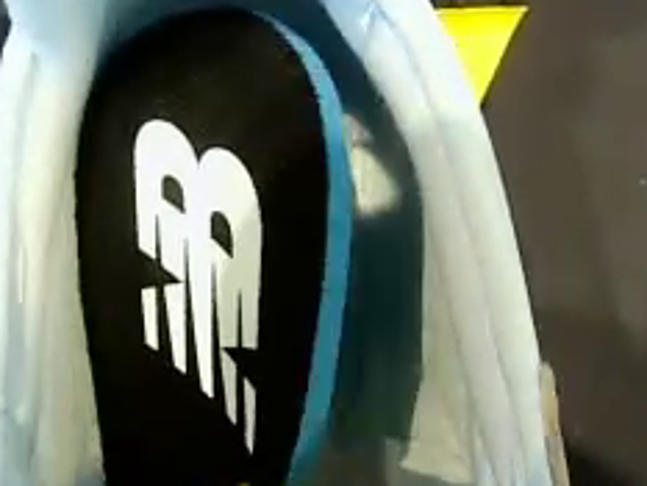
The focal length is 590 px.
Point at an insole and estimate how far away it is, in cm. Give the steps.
Position in the image: (215, 195)
Edge pixels: (82, 281), (346, 266)
Apparent size = √((346 − 82)² + (281 − 266)²) = 264 px
Actual size ≈ 4.9 cm
Distance = focal length × actual size / apparent size = 590 × 4.9 / 264 = 11.0 cm
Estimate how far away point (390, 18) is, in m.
0.075
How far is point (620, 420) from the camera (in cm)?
14.3
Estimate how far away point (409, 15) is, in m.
0.074
